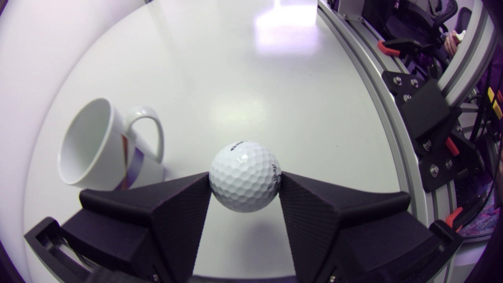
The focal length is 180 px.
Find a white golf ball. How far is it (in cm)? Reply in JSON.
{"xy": [244, 177], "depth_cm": 11.3}
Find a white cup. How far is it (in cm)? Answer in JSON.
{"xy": [103, 146], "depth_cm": 9.2}
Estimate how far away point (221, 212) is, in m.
0.157
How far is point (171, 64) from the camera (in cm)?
28.7
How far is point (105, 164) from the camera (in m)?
0.096
